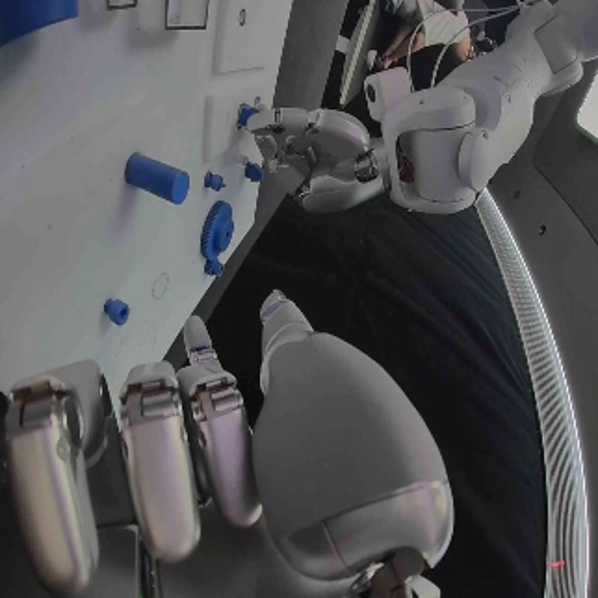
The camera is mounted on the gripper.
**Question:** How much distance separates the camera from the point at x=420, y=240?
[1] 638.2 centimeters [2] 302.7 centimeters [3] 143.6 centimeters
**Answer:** 3

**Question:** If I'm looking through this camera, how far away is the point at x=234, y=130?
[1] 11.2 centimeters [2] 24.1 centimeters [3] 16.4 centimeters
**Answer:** 2

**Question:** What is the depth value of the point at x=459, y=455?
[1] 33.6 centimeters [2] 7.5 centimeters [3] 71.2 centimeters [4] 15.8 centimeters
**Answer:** 3

